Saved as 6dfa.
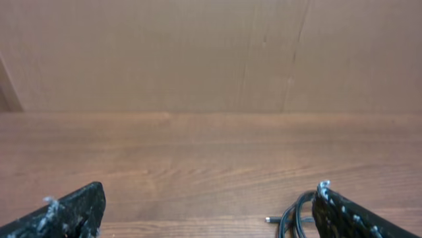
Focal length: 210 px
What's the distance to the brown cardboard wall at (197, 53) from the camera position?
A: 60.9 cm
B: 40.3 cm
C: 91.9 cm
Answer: A
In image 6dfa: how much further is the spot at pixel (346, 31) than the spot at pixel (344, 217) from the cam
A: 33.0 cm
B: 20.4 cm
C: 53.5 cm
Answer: C
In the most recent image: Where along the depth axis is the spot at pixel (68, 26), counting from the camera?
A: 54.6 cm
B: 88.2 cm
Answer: A
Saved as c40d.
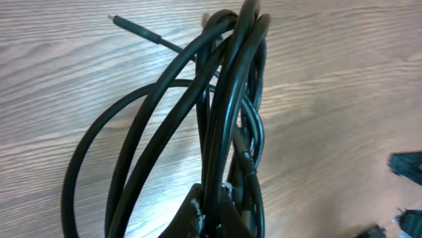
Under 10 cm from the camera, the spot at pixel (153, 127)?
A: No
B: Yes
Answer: A
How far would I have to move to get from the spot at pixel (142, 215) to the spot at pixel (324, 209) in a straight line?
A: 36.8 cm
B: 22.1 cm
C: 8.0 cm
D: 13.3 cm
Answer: A
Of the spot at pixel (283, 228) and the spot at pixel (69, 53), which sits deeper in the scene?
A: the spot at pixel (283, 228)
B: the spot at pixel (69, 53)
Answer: A
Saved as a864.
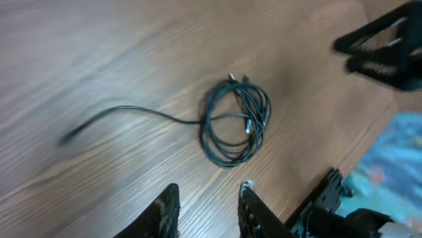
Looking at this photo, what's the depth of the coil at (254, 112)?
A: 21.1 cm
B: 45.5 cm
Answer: B
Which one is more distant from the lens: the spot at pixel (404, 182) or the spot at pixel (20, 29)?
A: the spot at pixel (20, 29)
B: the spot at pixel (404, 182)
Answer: B
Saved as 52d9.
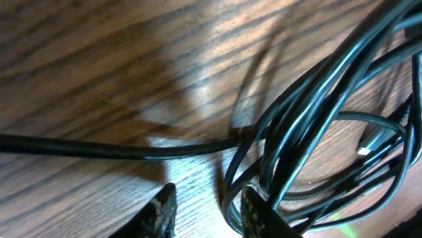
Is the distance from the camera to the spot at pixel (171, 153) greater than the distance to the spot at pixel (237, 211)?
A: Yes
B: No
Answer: B
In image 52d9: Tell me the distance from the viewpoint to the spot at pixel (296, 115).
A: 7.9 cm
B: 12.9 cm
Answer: A
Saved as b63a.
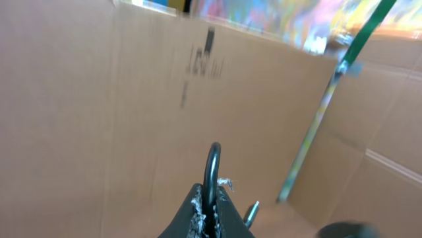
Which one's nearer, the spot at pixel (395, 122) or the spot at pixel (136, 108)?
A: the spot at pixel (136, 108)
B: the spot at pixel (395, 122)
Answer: A
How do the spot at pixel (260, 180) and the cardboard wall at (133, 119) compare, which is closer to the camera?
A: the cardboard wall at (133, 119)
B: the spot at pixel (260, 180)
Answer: A
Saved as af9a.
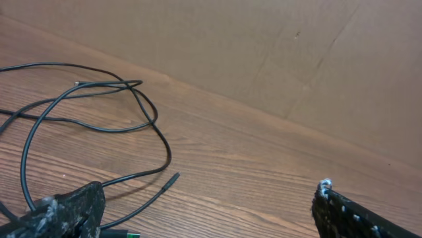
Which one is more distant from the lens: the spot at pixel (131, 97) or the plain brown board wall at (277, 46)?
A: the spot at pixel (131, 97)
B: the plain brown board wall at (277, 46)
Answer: B
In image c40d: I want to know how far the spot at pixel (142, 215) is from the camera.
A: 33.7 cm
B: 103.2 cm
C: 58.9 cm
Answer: A
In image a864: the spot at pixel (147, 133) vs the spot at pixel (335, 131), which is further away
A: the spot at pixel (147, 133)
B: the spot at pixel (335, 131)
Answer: B
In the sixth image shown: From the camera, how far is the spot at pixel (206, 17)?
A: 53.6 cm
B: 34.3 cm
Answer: A
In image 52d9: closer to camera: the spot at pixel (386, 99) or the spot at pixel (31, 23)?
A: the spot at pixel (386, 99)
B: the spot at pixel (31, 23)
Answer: B
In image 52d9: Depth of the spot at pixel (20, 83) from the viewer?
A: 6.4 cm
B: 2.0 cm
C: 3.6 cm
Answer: A
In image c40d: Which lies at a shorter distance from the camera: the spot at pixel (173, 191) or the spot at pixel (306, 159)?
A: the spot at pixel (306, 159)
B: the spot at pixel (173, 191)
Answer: B
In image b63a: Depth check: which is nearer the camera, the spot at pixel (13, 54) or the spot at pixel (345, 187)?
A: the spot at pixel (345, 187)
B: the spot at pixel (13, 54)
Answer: B
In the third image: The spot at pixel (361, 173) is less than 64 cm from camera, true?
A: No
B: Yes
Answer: A
